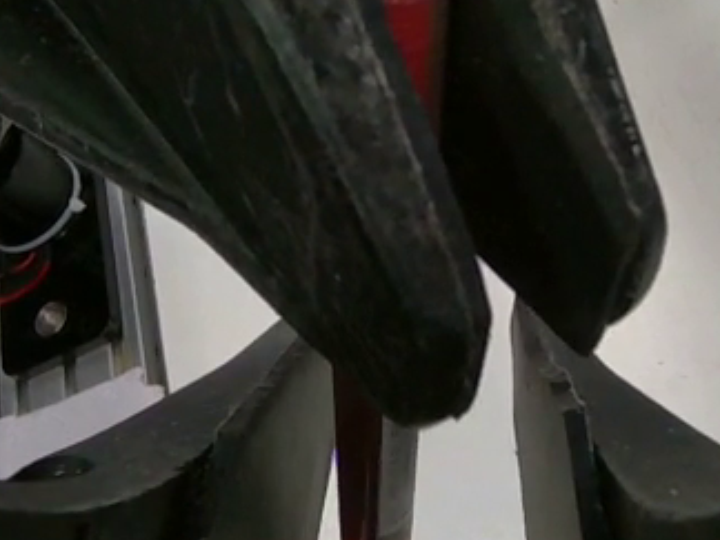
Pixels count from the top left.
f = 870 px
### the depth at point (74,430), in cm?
47.7 cm

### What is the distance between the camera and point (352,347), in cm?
6.3 cm

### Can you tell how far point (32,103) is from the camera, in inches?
3.3 in

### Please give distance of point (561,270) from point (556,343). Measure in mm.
48 mm

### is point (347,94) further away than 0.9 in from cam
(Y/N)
Y

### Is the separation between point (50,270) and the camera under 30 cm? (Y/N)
N

